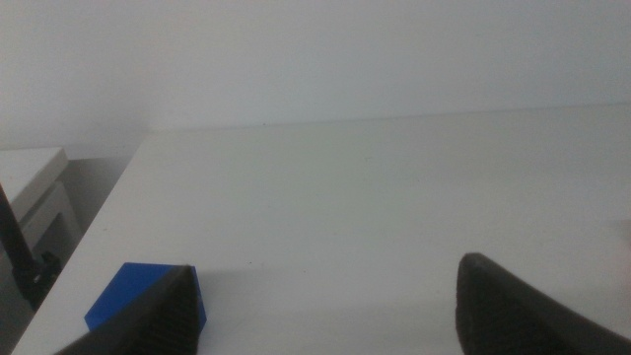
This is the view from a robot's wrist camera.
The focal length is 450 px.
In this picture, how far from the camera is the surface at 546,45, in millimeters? Its depth is about 603 mm.
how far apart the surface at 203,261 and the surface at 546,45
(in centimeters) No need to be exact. Around 52 cm, point to point.
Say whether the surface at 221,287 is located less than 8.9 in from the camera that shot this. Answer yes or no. no
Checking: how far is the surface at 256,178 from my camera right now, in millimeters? About 509 mm from the camera.
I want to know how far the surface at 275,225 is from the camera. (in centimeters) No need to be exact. It's 43 cm away.
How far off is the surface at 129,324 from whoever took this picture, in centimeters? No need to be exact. 8 cm or so.
